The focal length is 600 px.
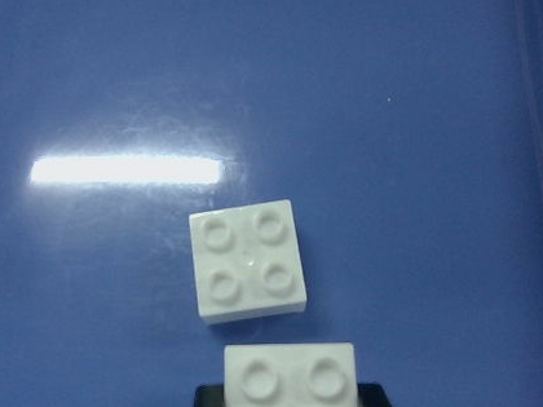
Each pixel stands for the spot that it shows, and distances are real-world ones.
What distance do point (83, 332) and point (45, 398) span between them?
2.3 centimetres

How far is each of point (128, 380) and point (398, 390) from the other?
8.4 cm

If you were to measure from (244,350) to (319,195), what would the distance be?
0.073 m

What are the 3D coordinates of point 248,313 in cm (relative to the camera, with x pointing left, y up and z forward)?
(0.7, -3.3, 18.0)

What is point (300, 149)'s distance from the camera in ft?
0.696

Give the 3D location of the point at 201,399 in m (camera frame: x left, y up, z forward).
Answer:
(0.017, -0.048, 0.147)

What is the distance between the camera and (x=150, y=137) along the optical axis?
0.703 feet

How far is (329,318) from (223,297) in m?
0.038

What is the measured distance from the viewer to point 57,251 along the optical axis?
0.201m

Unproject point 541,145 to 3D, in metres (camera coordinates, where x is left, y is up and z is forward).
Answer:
(-0.093, 0.020, 0.212)

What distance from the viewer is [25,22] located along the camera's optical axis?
23.1 centimetres

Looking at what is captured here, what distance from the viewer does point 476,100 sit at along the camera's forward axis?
0.217m

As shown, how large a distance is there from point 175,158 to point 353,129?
64 millimetres

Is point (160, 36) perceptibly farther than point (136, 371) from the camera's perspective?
Yes

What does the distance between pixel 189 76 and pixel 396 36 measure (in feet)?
0.257

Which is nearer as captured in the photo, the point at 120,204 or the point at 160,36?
the point at 120,204

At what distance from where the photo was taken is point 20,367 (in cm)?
18.9

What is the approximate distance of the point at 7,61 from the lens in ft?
0.739

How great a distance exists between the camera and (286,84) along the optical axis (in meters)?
0.220

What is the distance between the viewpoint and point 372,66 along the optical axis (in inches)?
8.75

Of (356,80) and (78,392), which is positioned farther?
(356,80)
